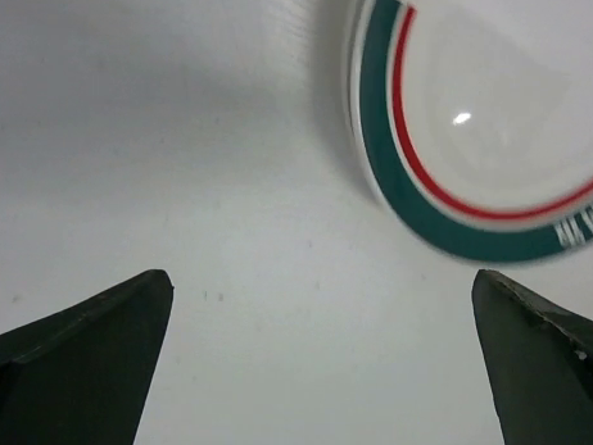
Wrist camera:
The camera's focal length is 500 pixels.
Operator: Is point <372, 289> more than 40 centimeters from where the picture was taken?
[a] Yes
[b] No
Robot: [b] No
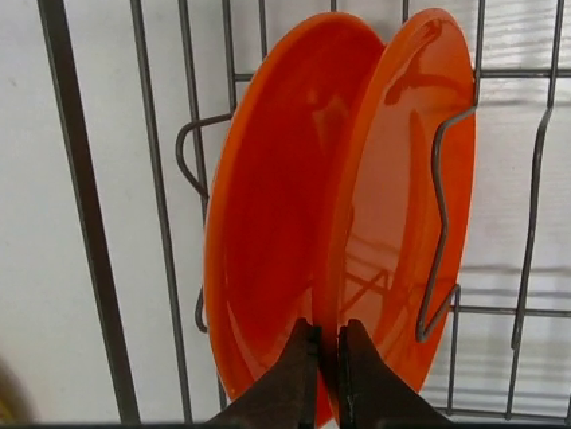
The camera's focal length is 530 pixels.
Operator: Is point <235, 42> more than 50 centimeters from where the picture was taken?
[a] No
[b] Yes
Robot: [a] No
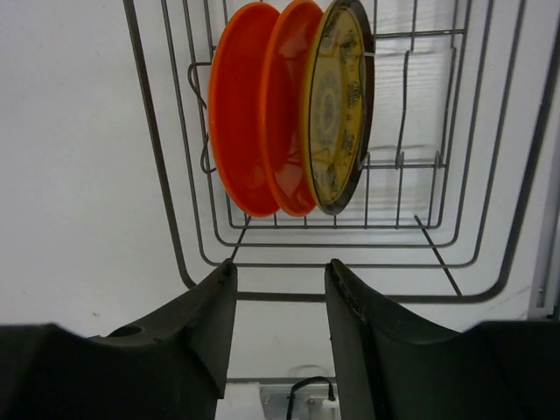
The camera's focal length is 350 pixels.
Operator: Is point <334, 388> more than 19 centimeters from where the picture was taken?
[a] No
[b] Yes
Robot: [b] Yes
